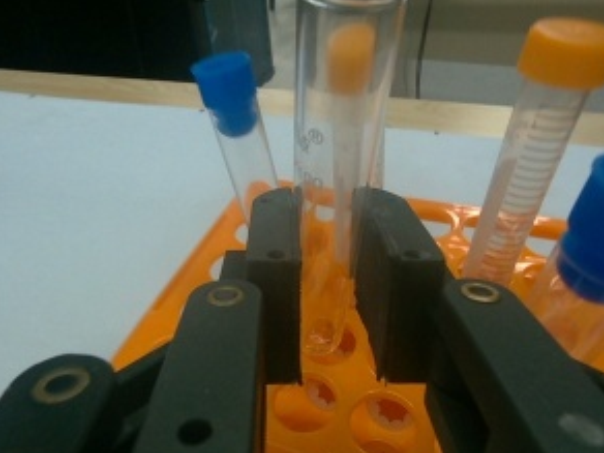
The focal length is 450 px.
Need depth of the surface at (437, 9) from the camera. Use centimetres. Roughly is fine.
132 cm
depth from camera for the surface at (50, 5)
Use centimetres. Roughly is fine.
103 cm
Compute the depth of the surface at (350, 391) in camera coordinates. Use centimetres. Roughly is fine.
13 cm
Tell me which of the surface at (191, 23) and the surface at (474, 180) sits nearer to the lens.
the surface at (474, 180)
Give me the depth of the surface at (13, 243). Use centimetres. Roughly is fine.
27 cm
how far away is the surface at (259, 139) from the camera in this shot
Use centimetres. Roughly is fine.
13 cm
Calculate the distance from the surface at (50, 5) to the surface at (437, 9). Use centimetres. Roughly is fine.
103 cm
